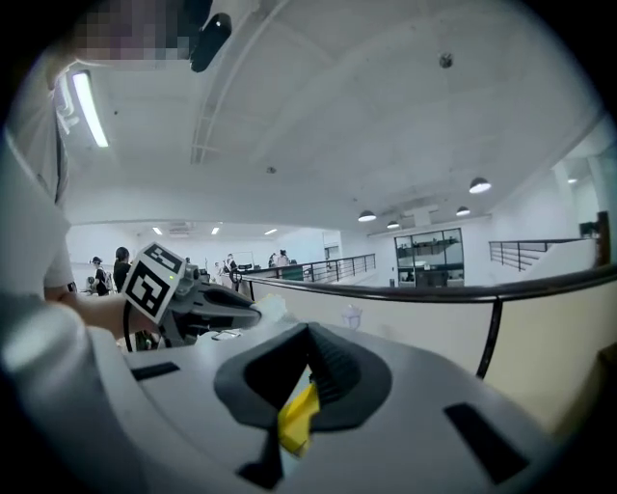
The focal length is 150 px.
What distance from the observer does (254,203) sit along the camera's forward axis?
129.93 inches

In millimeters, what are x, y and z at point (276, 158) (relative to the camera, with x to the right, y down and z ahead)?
(-755, -2066, 2981)

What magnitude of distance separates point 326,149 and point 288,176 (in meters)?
1.296

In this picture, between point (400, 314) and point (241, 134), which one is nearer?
point (400, 314)

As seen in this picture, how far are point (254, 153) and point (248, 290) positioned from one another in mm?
2816

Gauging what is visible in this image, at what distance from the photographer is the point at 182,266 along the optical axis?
0.162 meters

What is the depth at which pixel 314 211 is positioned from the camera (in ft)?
14.446

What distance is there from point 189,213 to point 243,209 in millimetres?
1186

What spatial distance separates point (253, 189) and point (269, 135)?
1.333 meters

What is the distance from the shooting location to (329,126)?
7.360 feet

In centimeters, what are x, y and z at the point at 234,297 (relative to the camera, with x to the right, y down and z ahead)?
(-11.9, 7.8, 21.1)

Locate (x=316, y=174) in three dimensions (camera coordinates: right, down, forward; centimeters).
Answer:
(20.6, -203.0, 369.3)

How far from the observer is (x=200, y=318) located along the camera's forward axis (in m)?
0.151

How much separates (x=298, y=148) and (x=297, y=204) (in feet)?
5.127

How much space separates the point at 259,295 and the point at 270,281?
28.6 centimetres

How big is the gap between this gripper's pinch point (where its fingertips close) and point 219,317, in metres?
0.130

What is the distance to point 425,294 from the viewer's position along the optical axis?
0.450 m

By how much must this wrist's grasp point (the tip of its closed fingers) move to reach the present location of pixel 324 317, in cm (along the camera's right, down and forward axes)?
(9.6, 35.2, 69.2)

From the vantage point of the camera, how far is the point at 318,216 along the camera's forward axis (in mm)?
4516

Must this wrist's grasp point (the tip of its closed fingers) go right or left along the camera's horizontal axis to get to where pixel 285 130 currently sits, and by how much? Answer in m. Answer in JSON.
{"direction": "left", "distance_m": 0.426}

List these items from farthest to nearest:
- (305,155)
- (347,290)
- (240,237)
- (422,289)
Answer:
(240,237)
(305,155)
(347,290)
(422,289)

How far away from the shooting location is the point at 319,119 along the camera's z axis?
207.0 cm

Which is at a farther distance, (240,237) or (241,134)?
(240,237)

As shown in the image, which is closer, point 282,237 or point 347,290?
point 347,290

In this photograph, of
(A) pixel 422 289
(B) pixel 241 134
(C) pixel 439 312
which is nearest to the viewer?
(C) pixel 439 312

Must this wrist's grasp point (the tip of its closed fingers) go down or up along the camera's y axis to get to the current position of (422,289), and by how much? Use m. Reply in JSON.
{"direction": "down", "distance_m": 0.112}

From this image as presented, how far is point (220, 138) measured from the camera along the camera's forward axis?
81.43 inches
